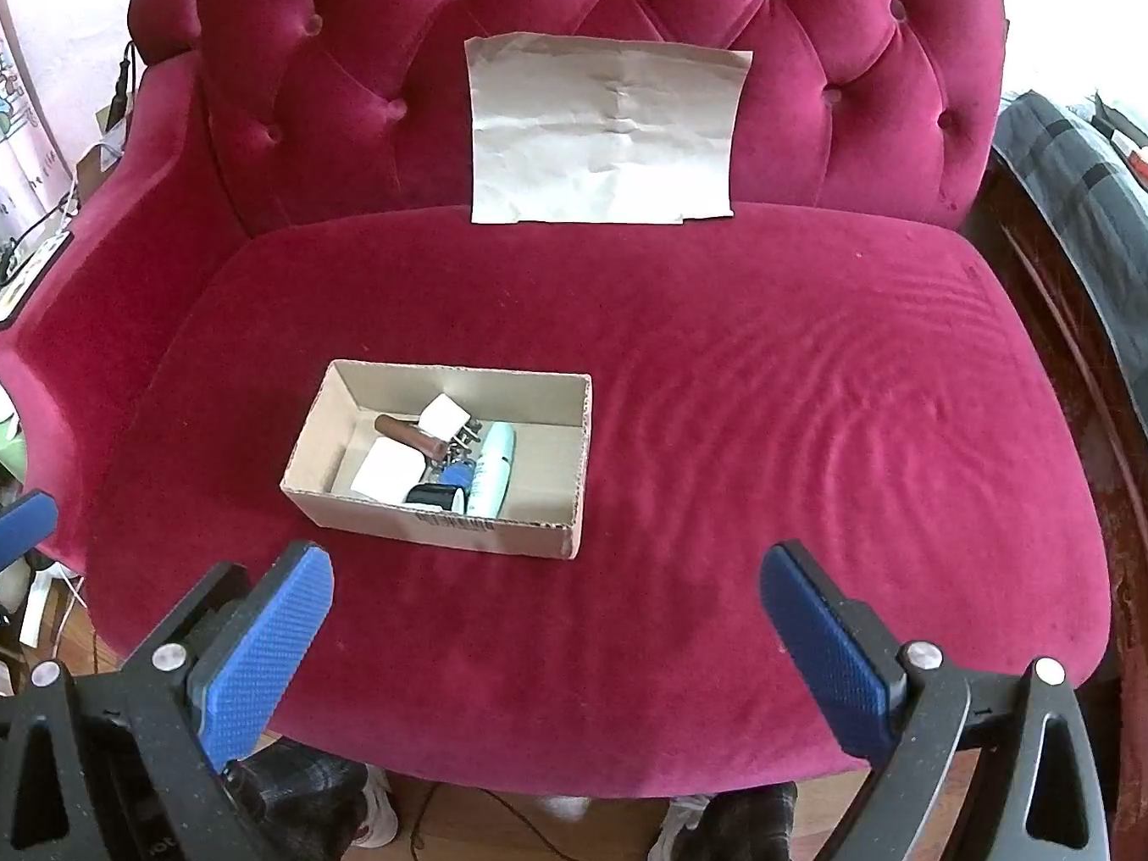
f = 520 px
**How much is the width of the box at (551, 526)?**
13.4 centimeters

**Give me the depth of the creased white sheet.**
54.9 centimeters

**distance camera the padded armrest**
48.2 centimeters

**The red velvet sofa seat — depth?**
44.0 centimeters

